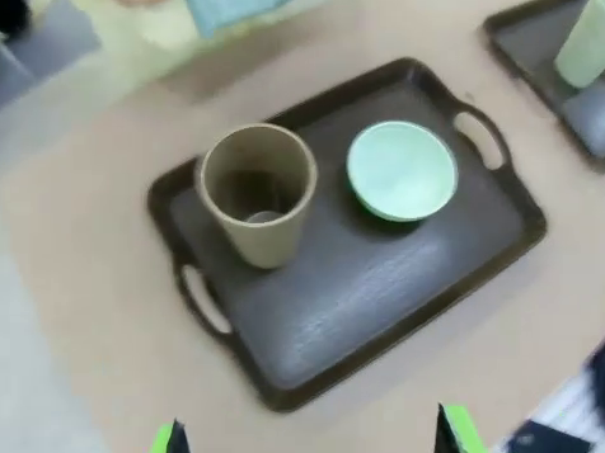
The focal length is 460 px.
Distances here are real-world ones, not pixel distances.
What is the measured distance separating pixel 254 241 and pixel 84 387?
0.854 feet

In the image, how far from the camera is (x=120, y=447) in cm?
41.8

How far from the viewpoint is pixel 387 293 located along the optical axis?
0.481 meters

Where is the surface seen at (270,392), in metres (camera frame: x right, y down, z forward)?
(-0.032, 0.163, 0.431)

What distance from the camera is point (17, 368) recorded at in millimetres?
1209

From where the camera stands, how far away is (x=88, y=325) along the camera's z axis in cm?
45.9

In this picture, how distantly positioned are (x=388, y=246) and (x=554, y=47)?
0.461 metres

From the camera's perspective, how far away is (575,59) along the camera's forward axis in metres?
0.561

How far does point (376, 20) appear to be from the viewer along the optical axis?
61.8 cm

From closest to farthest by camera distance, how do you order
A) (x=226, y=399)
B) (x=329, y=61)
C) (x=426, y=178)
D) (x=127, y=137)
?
(x=226, y=399) < (x=426, y=178) < (x=127, y=137) < (x=329, y=61)

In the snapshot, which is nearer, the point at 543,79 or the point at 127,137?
the point at 127,137

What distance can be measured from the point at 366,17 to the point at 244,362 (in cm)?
49.7

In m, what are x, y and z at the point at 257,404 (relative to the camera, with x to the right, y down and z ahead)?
(-0.045, 0.179, 0.440)

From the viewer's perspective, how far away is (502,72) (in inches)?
23.70

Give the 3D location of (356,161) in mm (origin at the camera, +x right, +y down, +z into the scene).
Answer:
(57, -69, 486)

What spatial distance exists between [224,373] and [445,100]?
0.420m

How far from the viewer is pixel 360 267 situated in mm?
489

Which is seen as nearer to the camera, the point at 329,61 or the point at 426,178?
the point at 426,178

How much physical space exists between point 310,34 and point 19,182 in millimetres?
432

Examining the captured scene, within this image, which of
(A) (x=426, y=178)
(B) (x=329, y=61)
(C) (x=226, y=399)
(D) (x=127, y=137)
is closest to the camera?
(C) (x=226, y=399)

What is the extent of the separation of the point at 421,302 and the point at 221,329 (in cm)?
21.2

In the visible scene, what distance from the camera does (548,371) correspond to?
1.511 feet

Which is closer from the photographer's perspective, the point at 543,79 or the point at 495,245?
the point at 495,245
